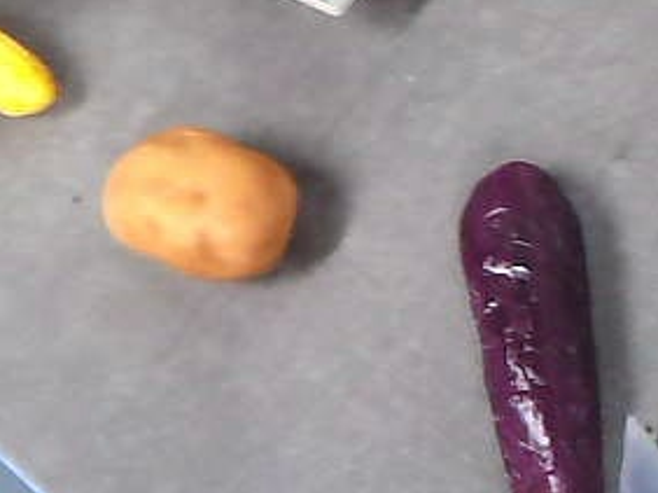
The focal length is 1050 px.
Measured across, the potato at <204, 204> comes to 2.3 inches.
